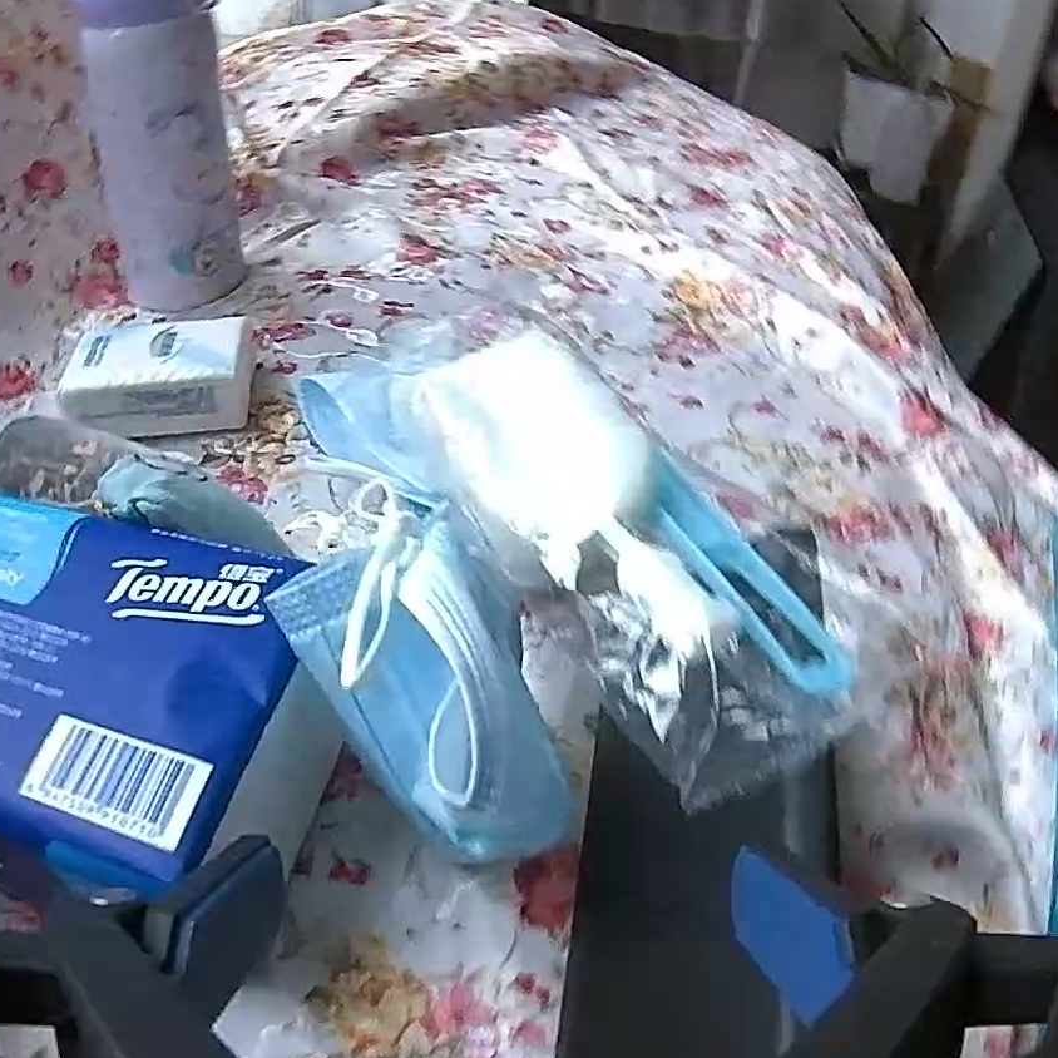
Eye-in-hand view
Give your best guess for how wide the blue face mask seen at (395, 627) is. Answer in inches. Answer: 1.5 in
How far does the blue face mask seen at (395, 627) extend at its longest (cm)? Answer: 7.5 cm
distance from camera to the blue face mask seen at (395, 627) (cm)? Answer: 18.8 cm
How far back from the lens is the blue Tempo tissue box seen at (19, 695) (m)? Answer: 0.186 m
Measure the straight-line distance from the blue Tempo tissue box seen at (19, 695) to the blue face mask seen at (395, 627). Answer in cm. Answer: 8.6 cm
